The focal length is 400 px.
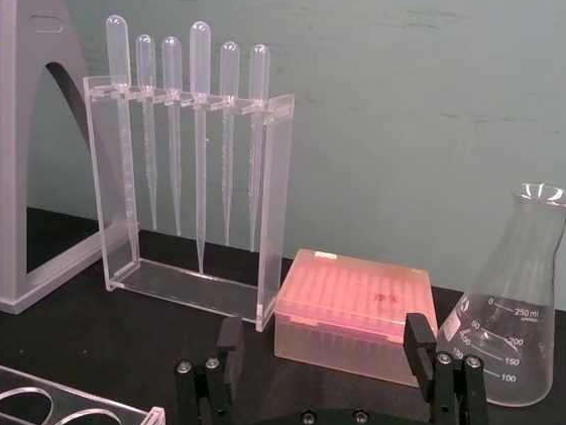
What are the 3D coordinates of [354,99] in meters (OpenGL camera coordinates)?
(0.118, 0.186, -0.648)

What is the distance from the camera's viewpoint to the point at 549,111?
1.903ft

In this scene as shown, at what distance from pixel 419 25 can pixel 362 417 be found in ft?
2.02

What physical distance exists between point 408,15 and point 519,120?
9.23 inches

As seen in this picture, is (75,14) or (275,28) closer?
(275,28)

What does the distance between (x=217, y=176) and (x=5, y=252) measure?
0.47 metres

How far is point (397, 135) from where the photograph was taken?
652mm

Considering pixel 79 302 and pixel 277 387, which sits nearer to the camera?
pixel 277 387

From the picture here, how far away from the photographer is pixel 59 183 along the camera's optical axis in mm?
884

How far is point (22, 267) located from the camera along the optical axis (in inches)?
13.21

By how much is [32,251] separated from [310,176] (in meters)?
0.44

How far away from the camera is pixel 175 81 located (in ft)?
0.98

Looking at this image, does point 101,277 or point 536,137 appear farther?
point 536,137

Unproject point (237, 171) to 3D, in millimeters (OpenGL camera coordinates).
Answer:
(-85, 79, -755)

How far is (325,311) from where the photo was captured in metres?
0.28

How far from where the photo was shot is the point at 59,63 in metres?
0.33

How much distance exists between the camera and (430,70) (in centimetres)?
60.2

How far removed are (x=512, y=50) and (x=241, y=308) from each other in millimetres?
533

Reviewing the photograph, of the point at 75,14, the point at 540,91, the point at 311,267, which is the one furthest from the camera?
the point at 75,14

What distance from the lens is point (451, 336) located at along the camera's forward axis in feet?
0.96

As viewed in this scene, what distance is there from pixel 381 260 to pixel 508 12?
1.463 feet

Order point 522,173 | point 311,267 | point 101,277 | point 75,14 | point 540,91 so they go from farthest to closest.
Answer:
point 75,14 > point 522,173 > point 540,91 > point 101,277 > point 311,267

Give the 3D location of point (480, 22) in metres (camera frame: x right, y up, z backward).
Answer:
(0.288, 0.276, -0.560)
